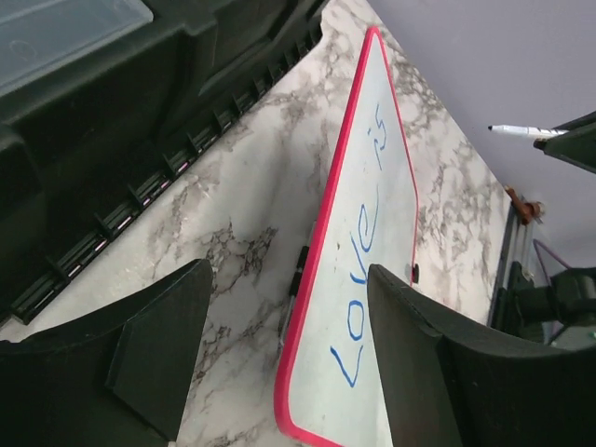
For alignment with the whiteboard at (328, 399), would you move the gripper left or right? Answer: right
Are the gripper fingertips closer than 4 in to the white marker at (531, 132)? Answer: no
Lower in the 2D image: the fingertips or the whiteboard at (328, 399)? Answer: the whiteboard at (328, 399)
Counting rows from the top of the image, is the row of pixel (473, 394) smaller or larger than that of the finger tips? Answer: larger
